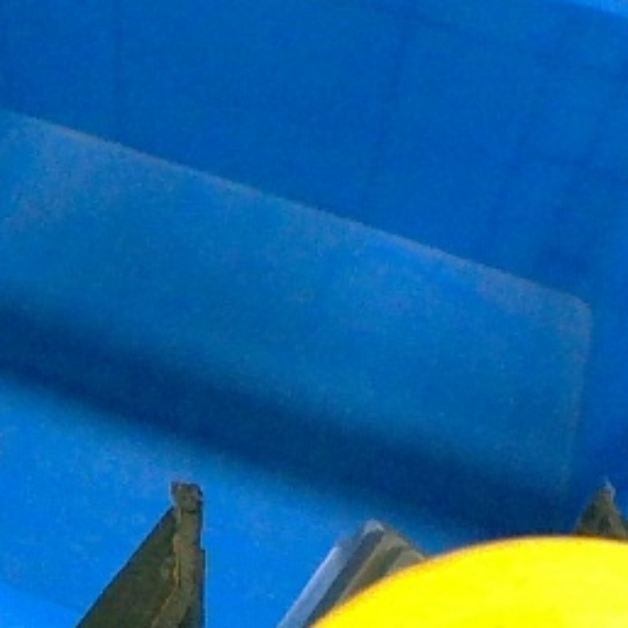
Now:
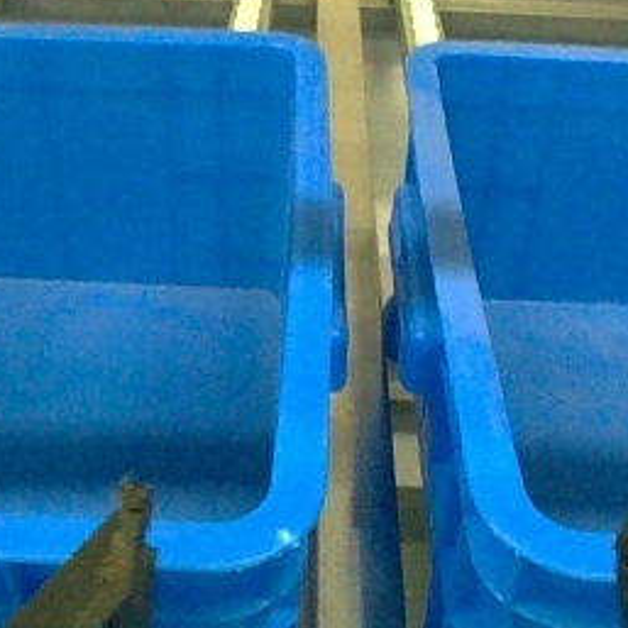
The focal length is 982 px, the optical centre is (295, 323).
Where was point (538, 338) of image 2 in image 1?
out of view
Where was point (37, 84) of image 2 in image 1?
[407, 8]
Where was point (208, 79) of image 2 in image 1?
[615, 55]
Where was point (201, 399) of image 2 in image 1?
[485, 414]
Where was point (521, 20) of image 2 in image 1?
out of view
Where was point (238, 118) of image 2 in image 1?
out of view
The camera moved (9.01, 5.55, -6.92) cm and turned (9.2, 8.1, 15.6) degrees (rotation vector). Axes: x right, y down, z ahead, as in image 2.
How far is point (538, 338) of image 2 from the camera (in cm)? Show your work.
In image 1: out of view, so can't triangulate
Estimated depth ≈ 55.5 cm
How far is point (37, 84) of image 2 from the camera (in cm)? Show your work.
In image 1: (407, 8)
Lens distortion: small
With the camera's turn undone = (407, 8) rotated by (-9.2, -8.1, -15.6) degrees = (203, 174)
Disparity in x = 203 - 37 = 166 px
Pixels from centre = 203 - 295 = -92 px
Depth = (focal length * move right - pixels from centre * move ahead) / disparity = (982 * 9.01 - (-92) * (-6.92)) / 166 = (8847.82 - 636.64) / 166 = 8211.18 / 166 = 49.5 cm
